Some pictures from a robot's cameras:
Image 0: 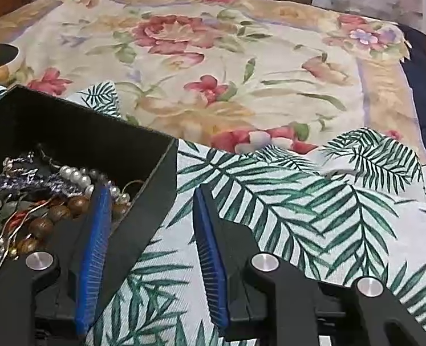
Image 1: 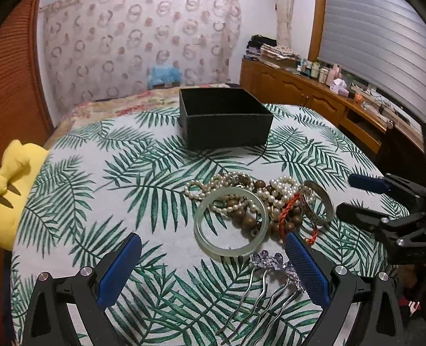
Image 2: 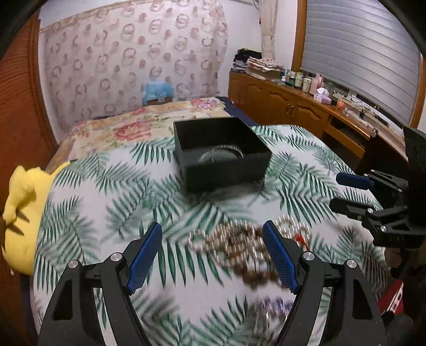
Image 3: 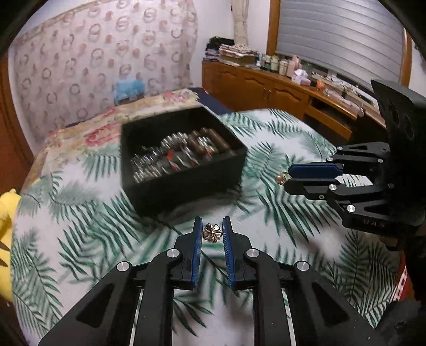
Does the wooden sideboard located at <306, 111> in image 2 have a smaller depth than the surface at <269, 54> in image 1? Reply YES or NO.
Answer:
YES
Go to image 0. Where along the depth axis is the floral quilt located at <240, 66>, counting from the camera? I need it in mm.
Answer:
891
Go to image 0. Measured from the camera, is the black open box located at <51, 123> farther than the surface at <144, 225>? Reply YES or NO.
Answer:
YES
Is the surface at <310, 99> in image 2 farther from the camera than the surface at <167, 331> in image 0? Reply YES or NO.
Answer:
YES
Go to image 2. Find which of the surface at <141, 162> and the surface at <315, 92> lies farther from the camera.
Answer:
surface at <315, 92>
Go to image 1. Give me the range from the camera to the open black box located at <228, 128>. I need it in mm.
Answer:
242
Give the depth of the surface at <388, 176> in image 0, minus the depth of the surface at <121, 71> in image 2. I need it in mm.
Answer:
-849
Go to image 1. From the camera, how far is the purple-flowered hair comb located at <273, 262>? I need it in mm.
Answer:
137
